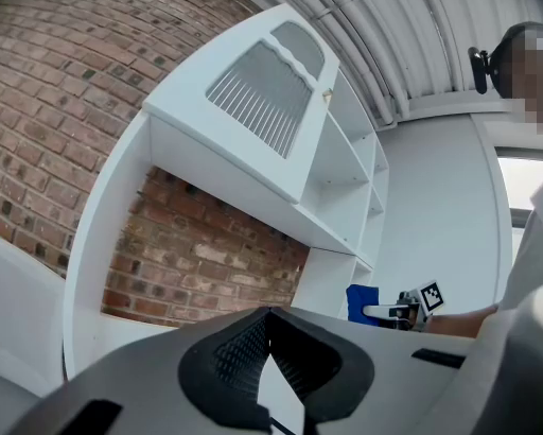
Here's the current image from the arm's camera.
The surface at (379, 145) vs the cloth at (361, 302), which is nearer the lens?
The cloth at (361, 302).
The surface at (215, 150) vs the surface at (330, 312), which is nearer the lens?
The surface at (215, 150).
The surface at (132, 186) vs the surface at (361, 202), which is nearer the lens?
The surface at (132, 186).
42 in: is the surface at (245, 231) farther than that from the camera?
No.
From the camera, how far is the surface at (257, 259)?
About 25.5 in.
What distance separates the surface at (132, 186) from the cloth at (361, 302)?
About 22.1 in.
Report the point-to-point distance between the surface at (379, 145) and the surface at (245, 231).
About 32.3 in.
